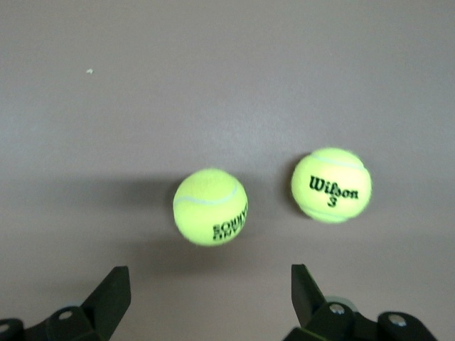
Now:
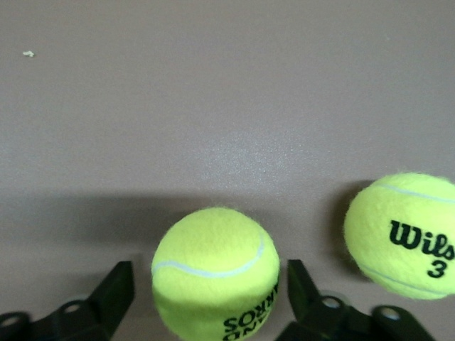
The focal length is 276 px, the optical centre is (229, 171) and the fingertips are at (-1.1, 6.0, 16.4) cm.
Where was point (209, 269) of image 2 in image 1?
[205, 200]
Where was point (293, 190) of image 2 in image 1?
[262, 160]
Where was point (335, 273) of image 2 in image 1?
[288, 212]
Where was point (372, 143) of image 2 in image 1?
[315, 127]
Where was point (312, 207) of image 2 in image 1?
[274, 170]
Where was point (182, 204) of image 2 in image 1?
[190, 169]
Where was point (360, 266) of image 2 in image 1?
[298, 204]
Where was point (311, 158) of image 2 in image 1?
[274, 138]
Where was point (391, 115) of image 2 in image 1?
[329, 107]
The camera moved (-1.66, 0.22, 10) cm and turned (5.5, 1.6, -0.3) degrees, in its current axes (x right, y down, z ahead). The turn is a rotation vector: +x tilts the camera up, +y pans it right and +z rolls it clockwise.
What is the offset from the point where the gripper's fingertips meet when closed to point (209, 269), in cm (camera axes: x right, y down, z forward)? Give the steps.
In image 1: (205, 200)
Lens distortion: small
Without the rotation = (205, 200) rotated by (-5.5, -1.6, 0.3) degrees = (197, 227)
Shift in y = 227 - 269 = -42 px
Pixels from centre = 227 - 171 = 56 px
Depth = (focal length * move down - pixels from centre * move ahead) / shift = (276 * 0.22 - 56 * 10) / (-42) = (60.72 - 560) / (-42) = -499.28 / (-42) = 11.9 cm
Right of the camera = (x - centre x) * depth / focal length = (209 - 229) * 11.9 / 276 = -0.9 cm
Down from the camera = (y - centre y) * depth / focal length = (269 - 171) * 11.9 / 276 = 4.2 cm
Offset = (right, down, depth) - fingertips = (-0.9, 4.2, 11.9) - (-1.1, 6.0, 16.4) = (0.2, -1.8, -4.5) cm
Between the fingers? no
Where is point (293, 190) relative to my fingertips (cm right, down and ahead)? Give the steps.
In image 1: (262, 160)
Lens distortion: small
Without the rotation = (262, 160) rotated by (-5.5, -1.6, 0.3) degrees = (254, 187)
Shift in x = 254 - 293 = -39 px
Pixels from centre = 254 - 229 = 25 px
Depth = (focal length * move right - pixels from centre * move ahead) / shift = (276 * (-1.66) - 25 * 10) / (-39) = (-458.16 - 250) / (-39) = -708.16 / (-39) = 18.2 cm
Right of the camera = (x - centre x) * depth / focal length = (293 - 229) * 18.2 / 276 = 4.2 cm
Down from the camera = (y - centre y) * depth / focal length = (190 - 171) * 18.2 / 276 = 1.3 cm
Offset = (right, down, depth) - fingertips = (4.2, 1.3, 18.2) - (-1.1, 6.0, 16.4) = (5.3, -4.7, 1.8) cm
Between the fingers? no
